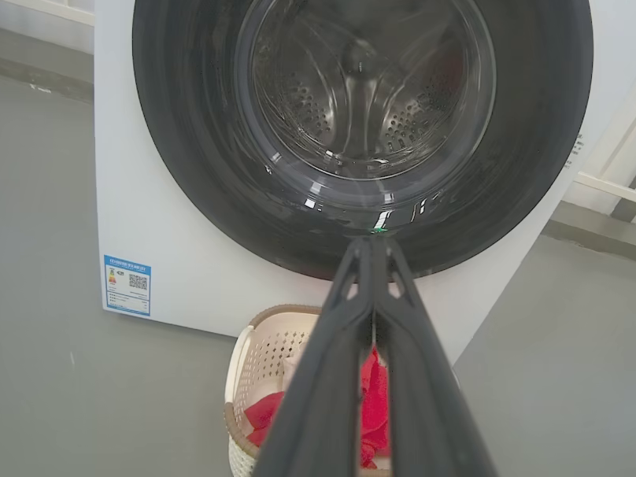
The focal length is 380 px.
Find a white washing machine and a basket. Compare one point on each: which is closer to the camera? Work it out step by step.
White washing machine: at (370, 64), depth ≈ 46.7 cm
Basket: at (275, 332), depth ≈ 58.6 cm
Depths: 46.7 < 58.6
Closer: white washing machine
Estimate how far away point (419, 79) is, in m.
0.468
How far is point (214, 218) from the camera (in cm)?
48.7
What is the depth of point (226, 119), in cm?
45.2
